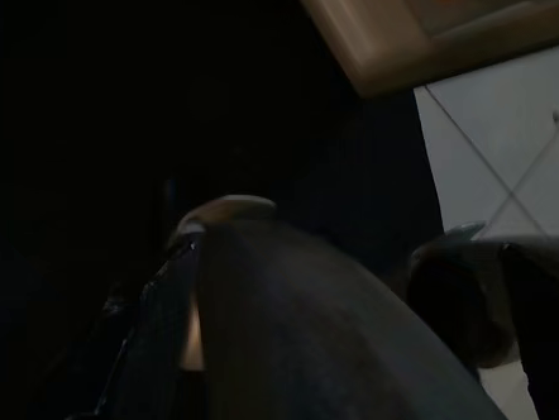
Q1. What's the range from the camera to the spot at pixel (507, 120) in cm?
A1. 78.4 centimeters

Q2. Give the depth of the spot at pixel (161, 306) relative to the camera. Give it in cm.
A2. 8.9 centimeters

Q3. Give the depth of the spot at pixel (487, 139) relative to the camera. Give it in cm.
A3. 77.2 centimeters

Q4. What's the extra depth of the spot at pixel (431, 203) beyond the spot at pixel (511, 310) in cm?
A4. 63.5 centimeters

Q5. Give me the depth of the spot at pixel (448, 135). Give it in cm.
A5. 74.3 centimeters

